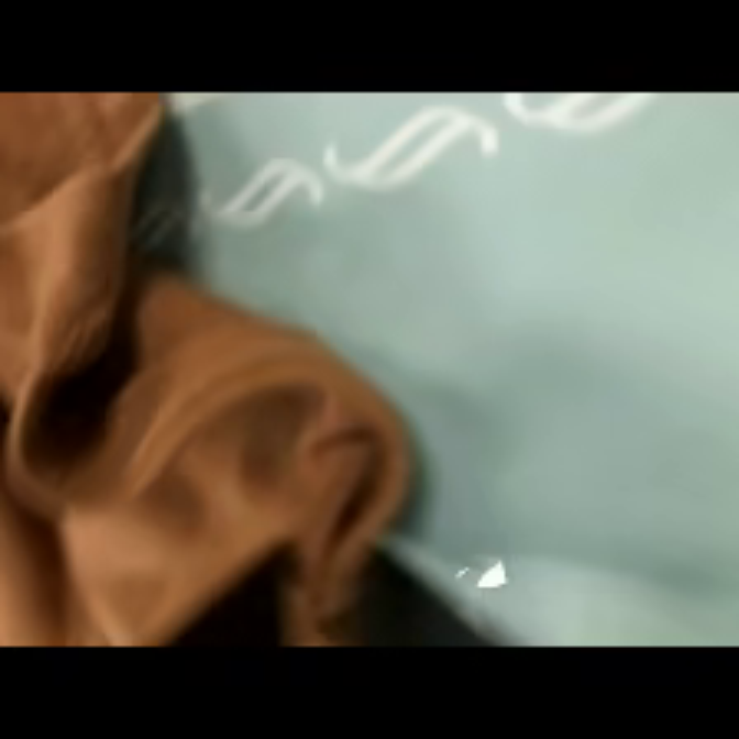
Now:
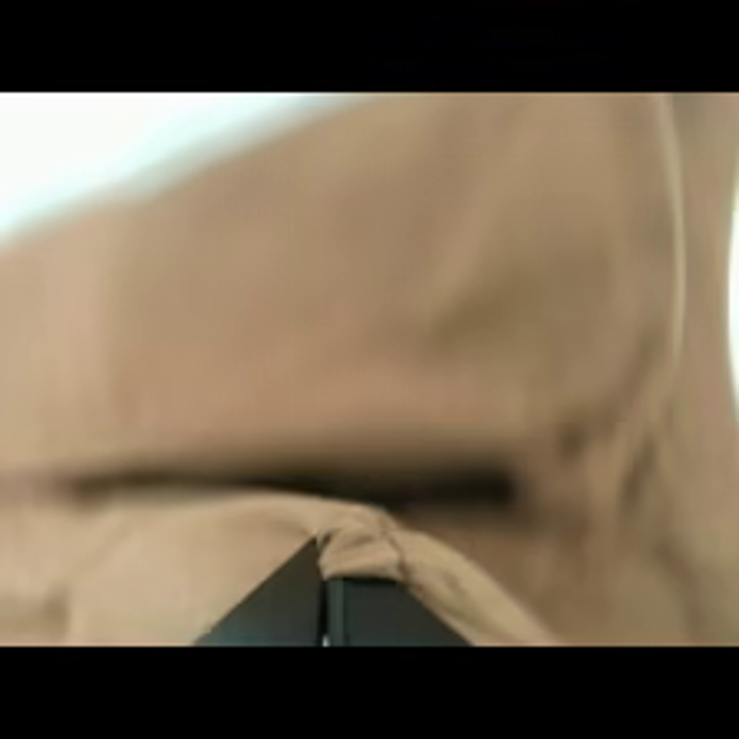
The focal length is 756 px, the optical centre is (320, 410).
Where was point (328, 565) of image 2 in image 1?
moved
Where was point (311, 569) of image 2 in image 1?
on the gripper
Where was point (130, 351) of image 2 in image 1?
out of view
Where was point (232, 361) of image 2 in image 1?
out of view
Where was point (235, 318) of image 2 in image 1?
out of view
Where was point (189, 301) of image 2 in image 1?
out of view
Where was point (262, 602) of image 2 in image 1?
on the gripper
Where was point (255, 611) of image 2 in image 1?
on the gripper
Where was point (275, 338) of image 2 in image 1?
out of view
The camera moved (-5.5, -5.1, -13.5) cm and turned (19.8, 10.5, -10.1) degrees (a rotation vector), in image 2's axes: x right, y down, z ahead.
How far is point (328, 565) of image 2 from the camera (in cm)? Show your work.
Match in image 1: it moved, so can't triangulate
Estimated depth ≈ 17.3 cm
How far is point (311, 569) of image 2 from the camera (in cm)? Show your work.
Match in image 1: it moves with the camera, so can't triangulate
Estimated depth ≈ 16.9 cm
